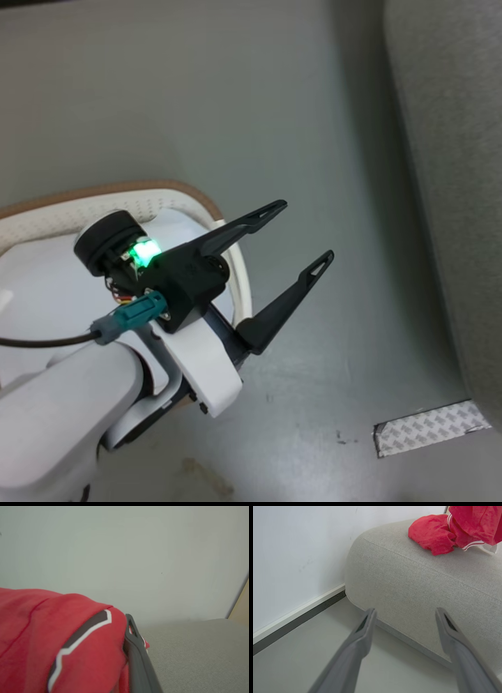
Input: What's the straight distance from the plain red garment at x=430, y=535 over to the seat at x=449, y=594?
Output: Best guess: 0.147m.
Input: From this vantage point, how far off is the plain red garment at x=430, y=535?
Output: 0.324m.
Input: Measured from the camera, is the red jersey at x=479, y=514 farther than the white wall at x=272, y=547? Write 1 for yes and 0 for no.
Output: 0
Input: Depth estimate for the surface at x=465, y=655, please.
Output: 0.063m, roughly.
Input: Please give distance of the surface at x=370, y=583 from the red jersey at x=479, y=514.
Output: Just about 0.306m.
